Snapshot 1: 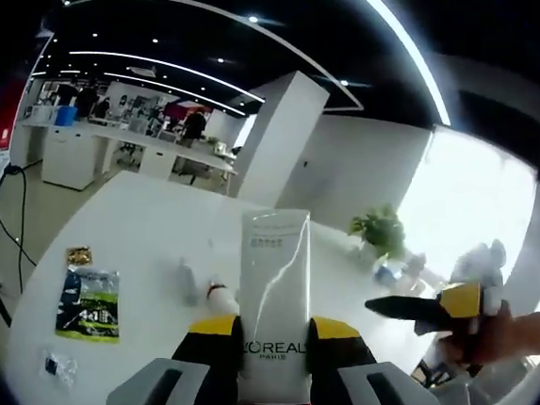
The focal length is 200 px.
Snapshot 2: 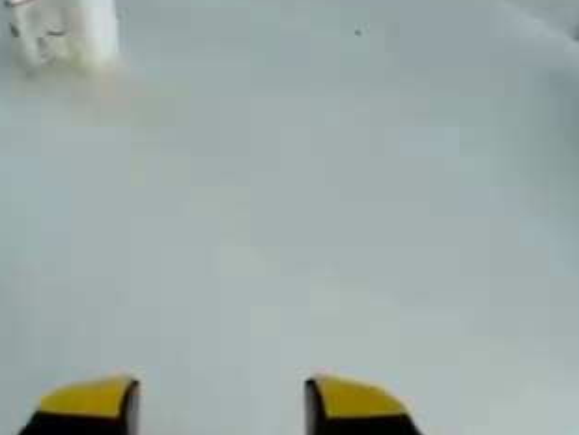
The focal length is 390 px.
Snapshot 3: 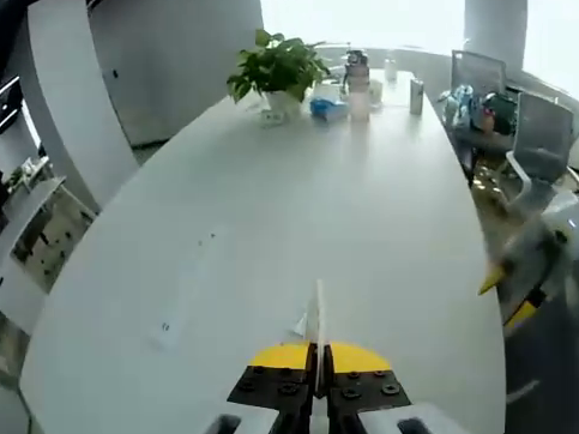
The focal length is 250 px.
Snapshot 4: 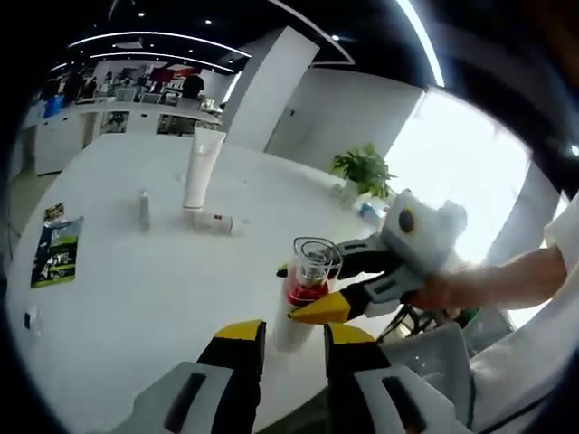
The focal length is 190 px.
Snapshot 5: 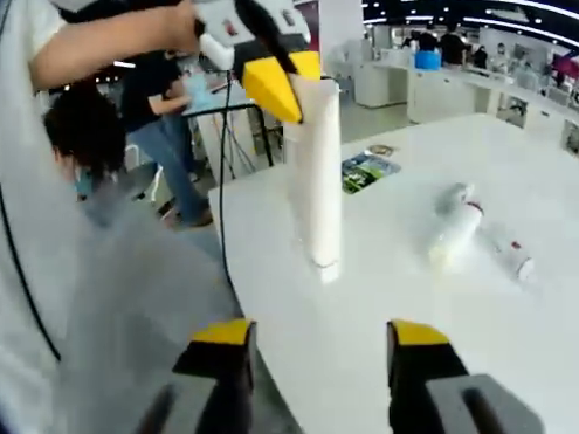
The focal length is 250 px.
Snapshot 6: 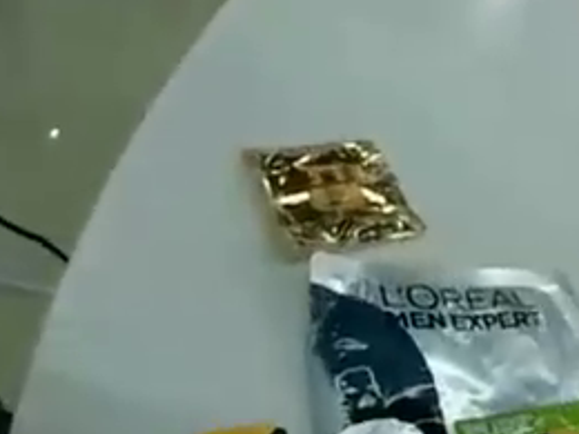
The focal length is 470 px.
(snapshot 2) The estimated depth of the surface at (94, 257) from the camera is 21 cm.
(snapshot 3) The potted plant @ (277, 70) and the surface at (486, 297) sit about 89 cm from each other.
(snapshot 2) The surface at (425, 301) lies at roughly 24 cm from the camera.
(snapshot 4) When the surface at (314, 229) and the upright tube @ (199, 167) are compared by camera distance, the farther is the surface at (314, 229).
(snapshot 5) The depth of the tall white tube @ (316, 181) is 15 cm.
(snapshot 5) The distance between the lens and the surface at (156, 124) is 137 cm.
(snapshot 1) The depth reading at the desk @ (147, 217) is 55 cm.
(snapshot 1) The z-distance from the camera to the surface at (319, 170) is 333 cm.
